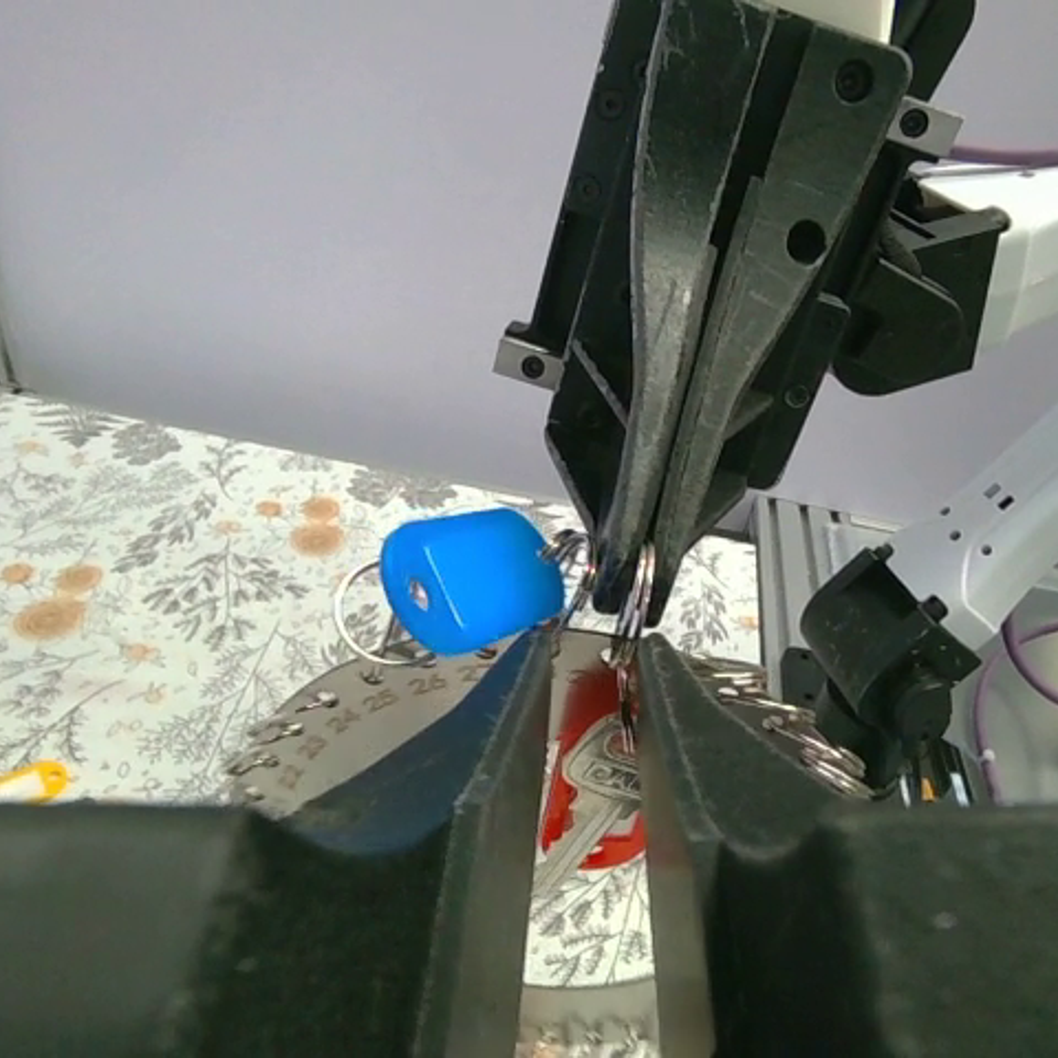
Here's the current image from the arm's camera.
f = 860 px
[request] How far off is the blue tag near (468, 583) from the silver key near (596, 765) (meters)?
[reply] Roughly 0.046 m in a straight line.
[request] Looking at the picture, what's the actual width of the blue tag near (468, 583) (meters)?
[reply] Approximately 0.024 m.
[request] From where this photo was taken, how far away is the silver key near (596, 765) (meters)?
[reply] Depth: 0.156 m.
